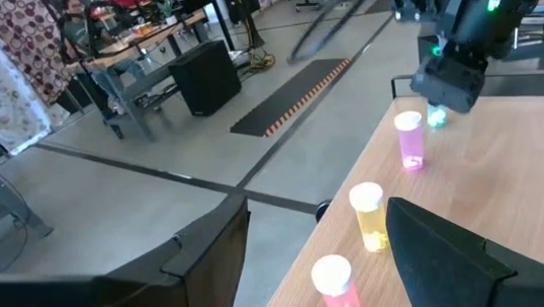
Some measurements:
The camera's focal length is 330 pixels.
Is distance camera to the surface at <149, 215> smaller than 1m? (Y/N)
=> N.
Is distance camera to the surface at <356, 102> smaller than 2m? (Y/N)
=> N.
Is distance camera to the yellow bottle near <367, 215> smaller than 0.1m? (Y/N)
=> N.
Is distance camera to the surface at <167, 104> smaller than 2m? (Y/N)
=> N.
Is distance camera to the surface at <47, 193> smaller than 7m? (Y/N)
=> Y.
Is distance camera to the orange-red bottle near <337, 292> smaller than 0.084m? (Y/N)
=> N.
